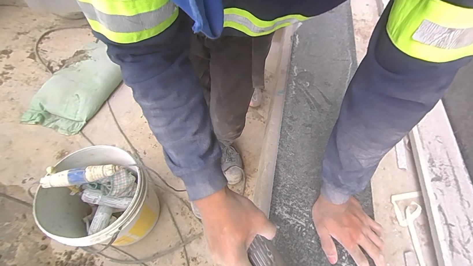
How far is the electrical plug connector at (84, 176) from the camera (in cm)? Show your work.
Edge pixels: (39, 183), (119, 169)
Actual span ~ 25.1 cm
Apparent span = sqrt((119 - 39)**2 + (183 - 169)**2) = 81 px
Focal length ~ 220 px
Distance from the camera = focal length * actual span / apparent span = 220 * 25.1 / 81 = 68.2 cm
